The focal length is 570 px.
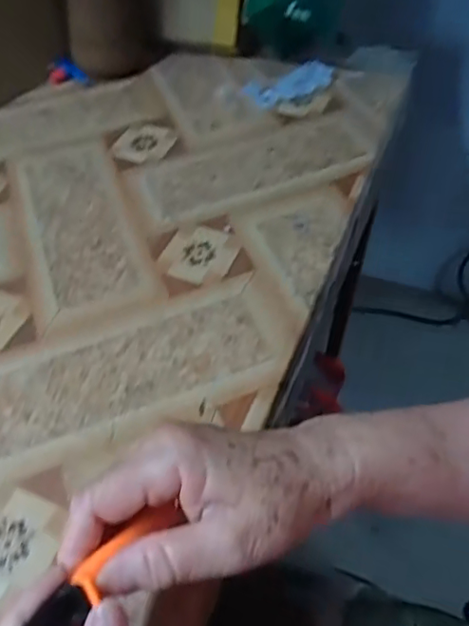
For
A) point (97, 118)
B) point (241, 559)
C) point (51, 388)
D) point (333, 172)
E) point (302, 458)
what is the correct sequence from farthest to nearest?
point (97, 118), point (333, 172), point (51, 388), point (302, 458), point (241, 559)

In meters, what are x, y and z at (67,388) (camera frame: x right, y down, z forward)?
(-0.111, 0.050, 0.373)

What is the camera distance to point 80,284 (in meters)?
0.448

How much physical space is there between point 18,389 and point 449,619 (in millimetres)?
361

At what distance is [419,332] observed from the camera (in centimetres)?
151.8

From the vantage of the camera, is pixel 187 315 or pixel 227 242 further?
pixel 227 242

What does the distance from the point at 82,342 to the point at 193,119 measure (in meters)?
0.348

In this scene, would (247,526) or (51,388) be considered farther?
(51,388)

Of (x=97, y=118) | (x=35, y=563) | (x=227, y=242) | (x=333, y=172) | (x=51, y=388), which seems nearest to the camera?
(x=35, y=563)

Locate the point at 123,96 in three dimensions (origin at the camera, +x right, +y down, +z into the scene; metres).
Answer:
(-0.127, -0.243, 0.666)

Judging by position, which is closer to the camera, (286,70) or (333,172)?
(333,172)

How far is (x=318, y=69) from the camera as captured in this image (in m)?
0.729

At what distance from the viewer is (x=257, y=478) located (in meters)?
0.239

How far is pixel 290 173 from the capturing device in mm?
560

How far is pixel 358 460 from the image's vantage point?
26.7 centimetres

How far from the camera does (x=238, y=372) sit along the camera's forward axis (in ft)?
1.263

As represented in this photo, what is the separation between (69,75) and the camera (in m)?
0.698

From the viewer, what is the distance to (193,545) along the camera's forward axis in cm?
22.4

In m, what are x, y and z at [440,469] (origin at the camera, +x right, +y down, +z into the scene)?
(0.098, 0.075, 0.281)

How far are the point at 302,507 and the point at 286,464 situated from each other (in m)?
0.020

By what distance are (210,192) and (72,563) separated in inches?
15.18

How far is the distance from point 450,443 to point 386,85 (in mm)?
537

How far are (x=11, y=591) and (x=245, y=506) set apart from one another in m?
0.146
